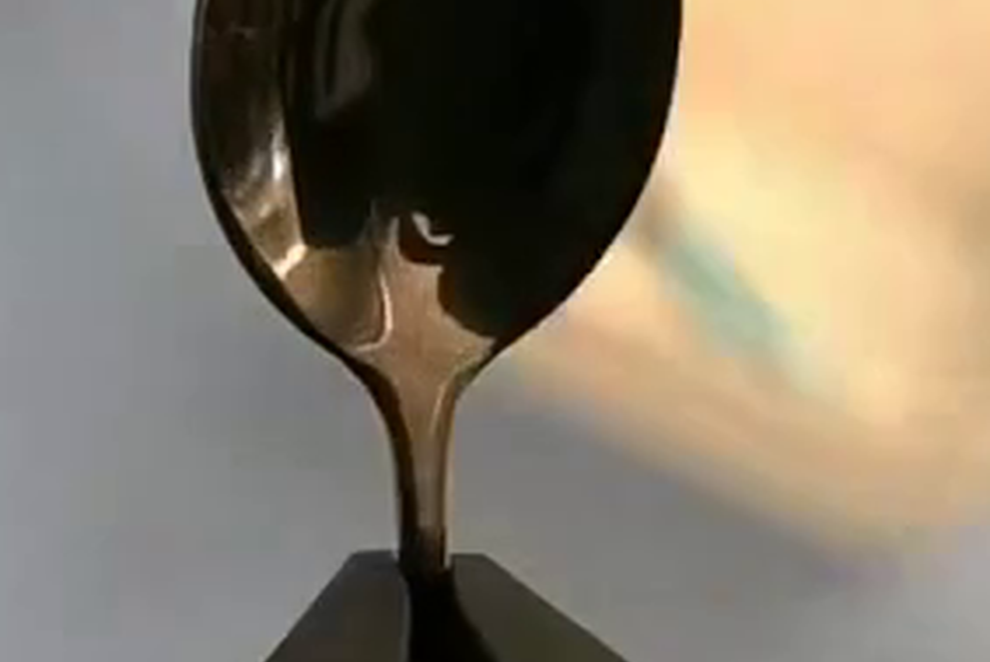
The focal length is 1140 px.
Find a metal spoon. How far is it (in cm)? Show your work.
Pixel: (435, 40)
Edges: (204, 173), (648, 173)
Size in the image = 648 - 204 = 444 px
Actual size ≈ 4.1 cm
Depth = focal length * actual size / size in the image = 1140 * 4.1 / 444 = 10.5 cm
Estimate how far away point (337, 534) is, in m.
0.292
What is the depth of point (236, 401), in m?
0.311
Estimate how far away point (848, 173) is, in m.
0.356
